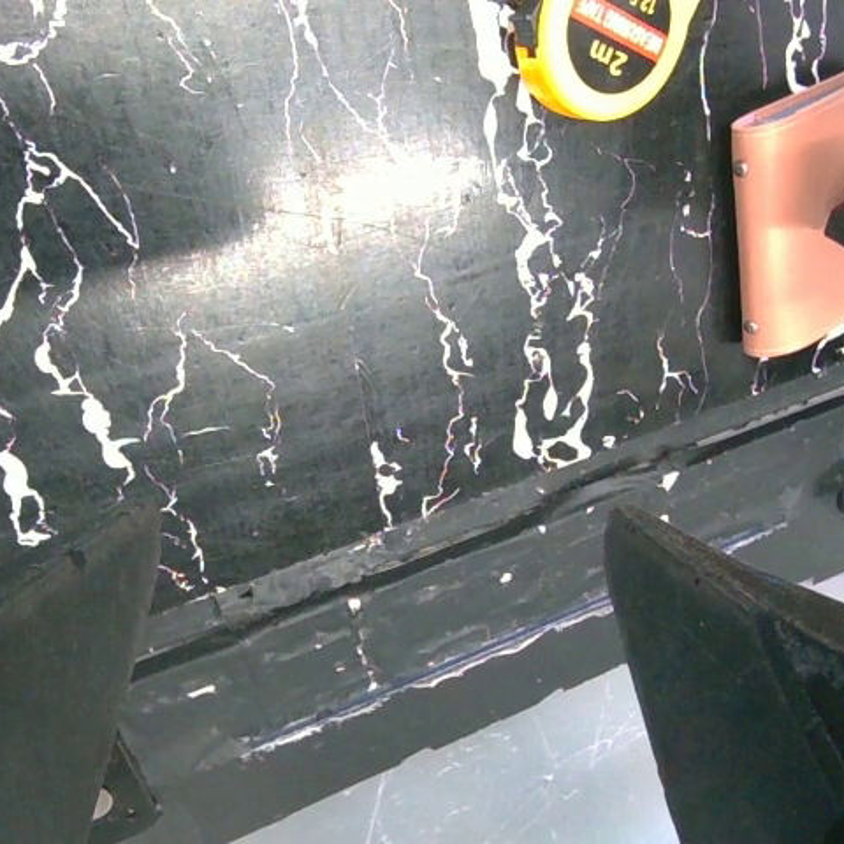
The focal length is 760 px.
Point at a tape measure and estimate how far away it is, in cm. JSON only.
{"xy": [596, 48], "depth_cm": 24.4}
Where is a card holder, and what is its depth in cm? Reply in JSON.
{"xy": [820, 145], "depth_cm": 29.3}
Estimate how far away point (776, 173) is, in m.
0.29
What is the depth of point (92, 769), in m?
0.12
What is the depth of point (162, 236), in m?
0.24
